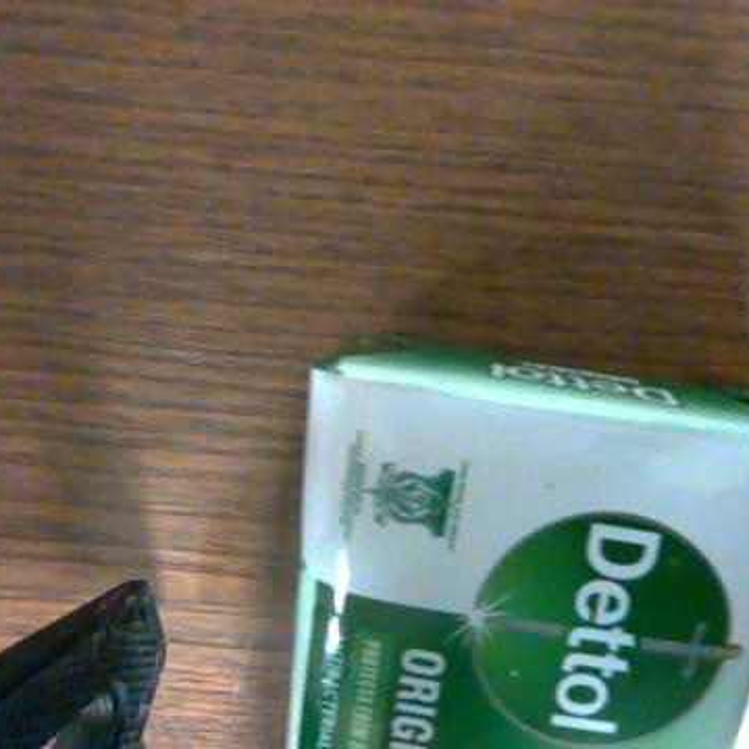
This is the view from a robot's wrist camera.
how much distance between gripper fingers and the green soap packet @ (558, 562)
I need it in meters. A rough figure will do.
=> 0.03 meters
